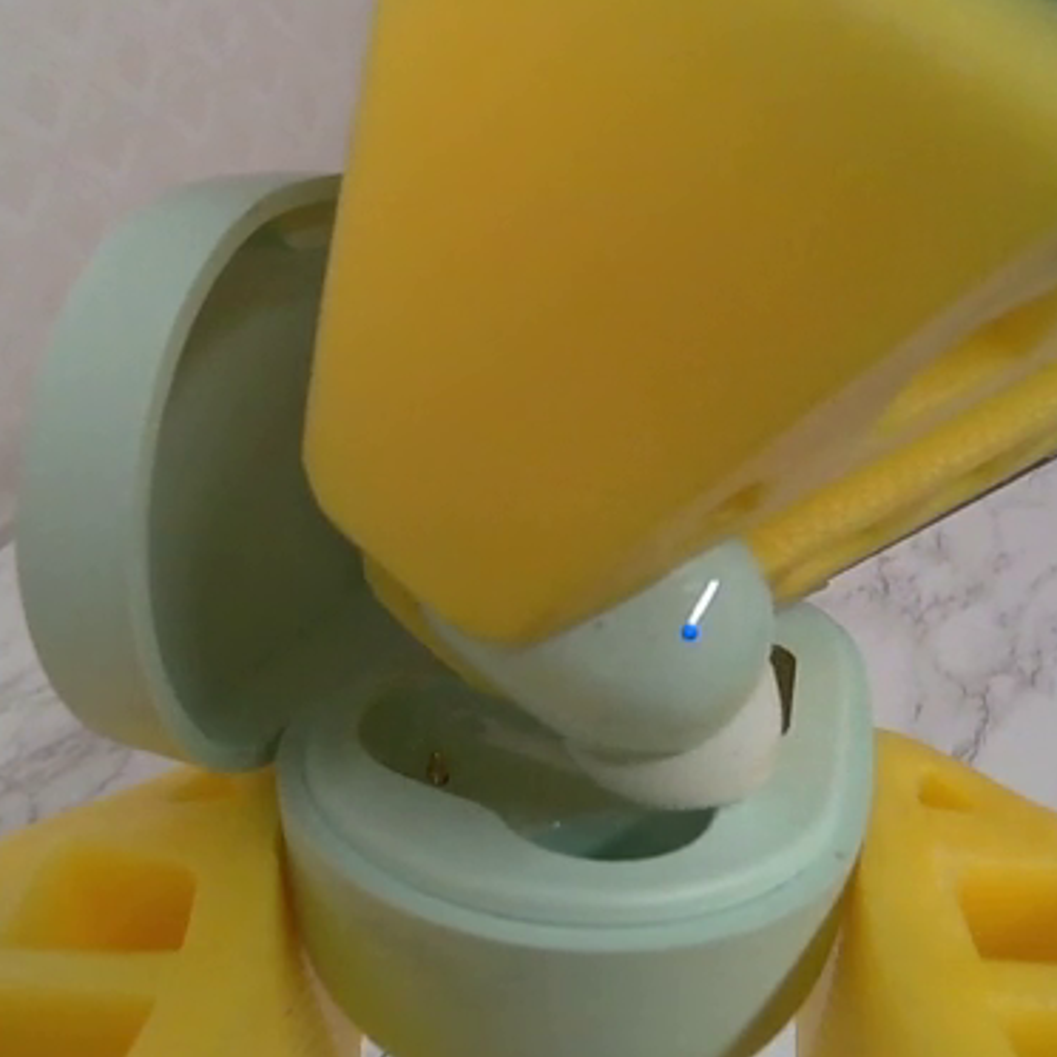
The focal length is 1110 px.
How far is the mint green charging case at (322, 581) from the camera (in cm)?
6.3
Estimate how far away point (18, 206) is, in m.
0.58
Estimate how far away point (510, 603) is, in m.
0.05
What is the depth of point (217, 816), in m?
0.07
